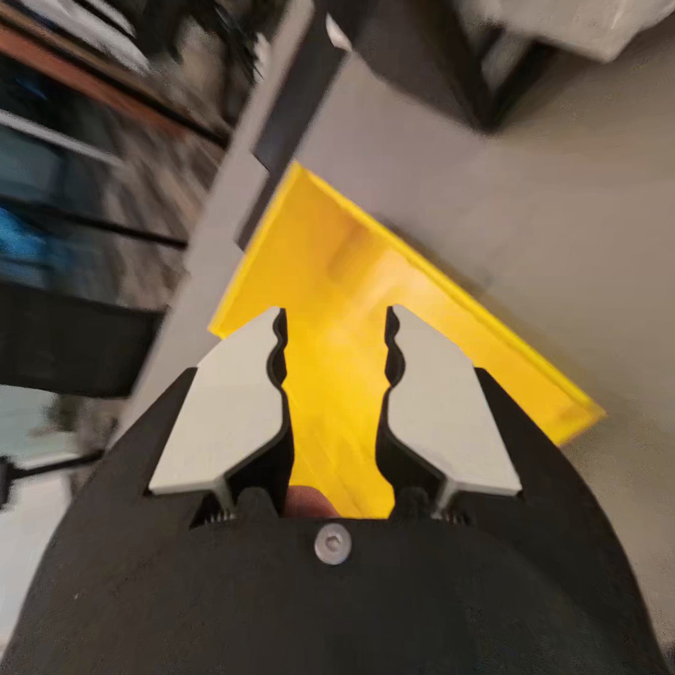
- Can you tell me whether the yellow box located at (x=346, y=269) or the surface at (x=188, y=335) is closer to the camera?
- The yellow box located at (x=346, y=269), I think.
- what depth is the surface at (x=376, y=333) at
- Looks like 1.1 ft.
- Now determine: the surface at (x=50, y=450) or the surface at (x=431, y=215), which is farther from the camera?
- The surface at (x=50, y=450) sits farther back.
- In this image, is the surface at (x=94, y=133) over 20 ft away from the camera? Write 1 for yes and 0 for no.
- 0
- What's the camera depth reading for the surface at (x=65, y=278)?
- Roughly 14.7 ft from the viewpoint.
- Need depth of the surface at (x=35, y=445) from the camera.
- 12.6 ft from the camera.
